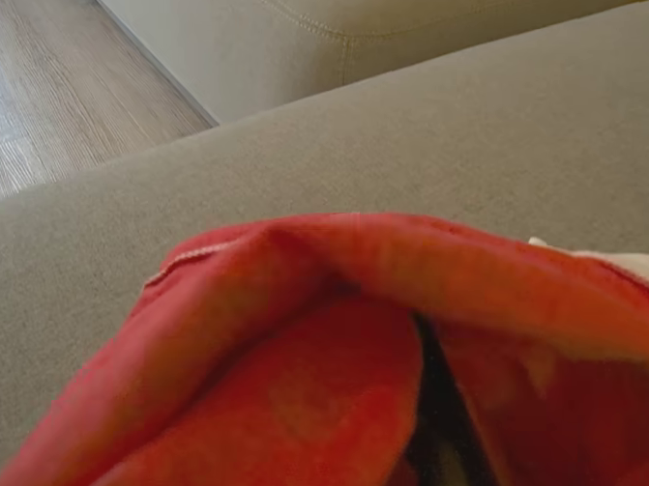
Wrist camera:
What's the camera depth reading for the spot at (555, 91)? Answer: 32.5 centimeters.
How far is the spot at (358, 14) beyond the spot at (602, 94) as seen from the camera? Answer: 15.6 centimeters.
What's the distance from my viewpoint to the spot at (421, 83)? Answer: 34.9 centimeters.
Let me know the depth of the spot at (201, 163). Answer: 29.8 centimeters.
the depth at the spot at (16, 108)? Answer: 100.0 centimeters.
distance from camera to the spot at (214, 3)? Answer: 61.7 centimeters.
